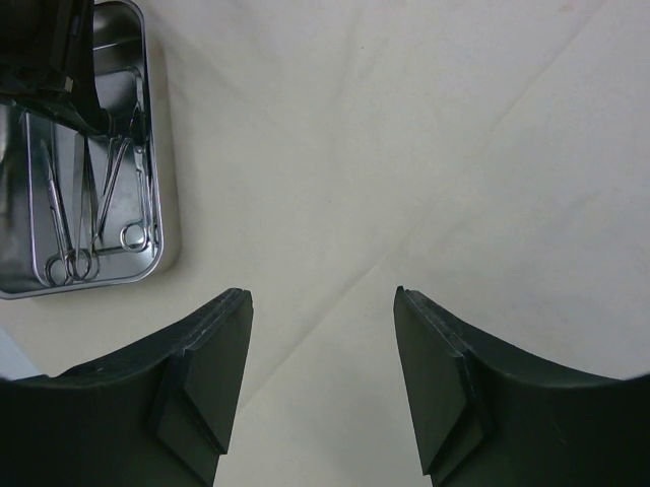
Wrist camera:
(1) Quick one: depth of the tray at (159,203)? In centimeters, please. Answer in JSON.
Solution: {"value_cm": 31.4}
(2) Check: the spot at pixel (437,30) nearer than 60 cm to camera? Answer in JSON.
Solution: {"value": true}
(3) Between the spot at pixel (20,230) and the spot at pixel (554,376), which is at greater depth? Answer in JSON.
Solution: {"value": "spot at pixel (20,230)"}
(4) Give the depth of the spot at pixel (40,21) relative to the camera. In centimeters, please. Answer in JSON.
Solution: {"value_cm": 26.8}
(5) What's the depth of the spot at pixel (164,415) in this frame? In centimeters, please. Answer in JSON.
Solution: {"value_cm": 7.0}
